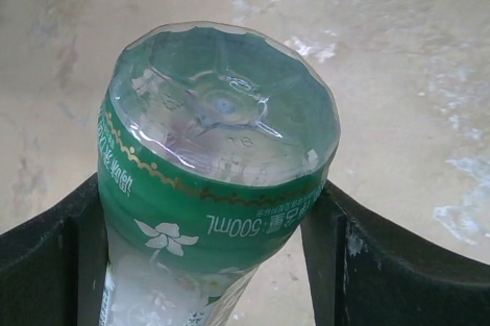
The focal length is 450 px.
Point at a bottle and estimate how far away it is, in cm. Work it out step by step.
Position in the image: (218, 126)
Edge pixels: (100, 197), (314, 201)
Size in the image = sqrt((314 - 100)^2 + (201 - 197)^2) = 214 px
Real size ≈ 5.5 cm
Depth = focal length * real size / size in the image = 450 * 5.5 / 214 = 11.6 cm
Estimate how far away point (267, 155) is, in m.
0.10
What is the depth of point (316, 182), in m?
0.11
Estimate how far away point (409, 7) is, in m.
0.31
